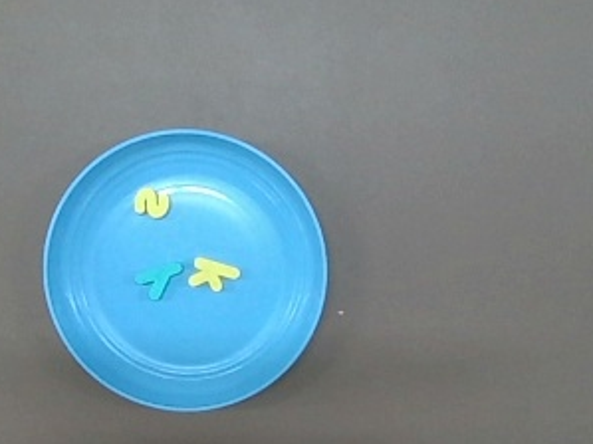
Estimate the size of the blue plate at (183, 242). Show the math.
True size ≈ 19.7 cm
Opposite edges: (44, 269), (326, 269)
Size in the image = 326 - 44 = 282 px
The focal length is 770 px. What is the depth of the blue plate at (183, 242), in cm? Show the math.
Distance = focal length · true size / size in the image = 770 · 19.7 / 282 = 53.8 cm
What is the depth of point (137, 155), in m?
0.535
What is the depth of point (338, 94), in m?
0.541
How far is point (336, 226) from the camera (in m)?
0.552
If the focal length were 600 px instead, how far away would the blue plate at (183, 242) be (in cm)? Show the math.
Distance = focal length · true size / size in the image = 600 · 19.7 / 282 = 41.9 cm
